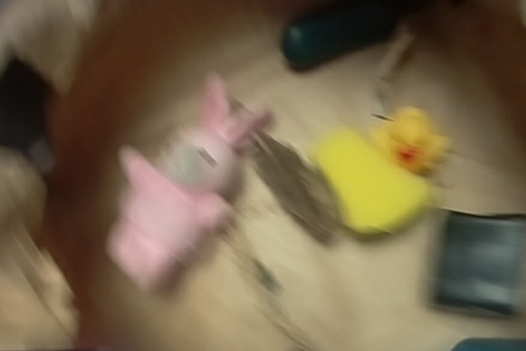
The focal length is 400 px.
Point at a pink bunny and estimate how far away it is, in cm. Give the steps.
Pixel: (165, 218)
Endpoints: (125, 273), (174, 182)
Apparent size = sqrt((174 - 125)^2 + (273 - 182)^2) = 103 px
True size: about 4.8 cm
Depth = focal length * true size / apparent size = 400 * 4.8 / 103 = 18.6 cm
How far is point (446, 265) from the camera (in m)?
0.185
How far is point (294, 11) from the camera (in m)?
0.217
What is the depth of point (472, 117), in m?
0.210
